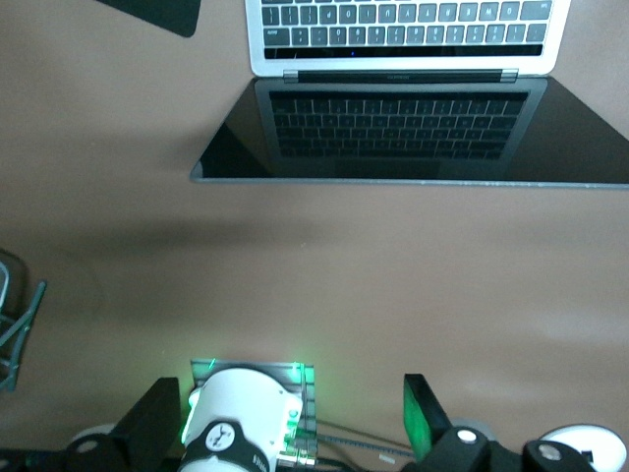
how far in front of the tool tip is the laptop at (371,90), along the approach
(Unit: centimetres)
22.0

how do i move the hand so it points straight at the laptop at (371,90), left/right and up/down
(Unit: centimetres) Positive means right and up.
6.2, 18.8

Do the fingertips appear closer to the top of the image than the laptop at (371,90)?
no

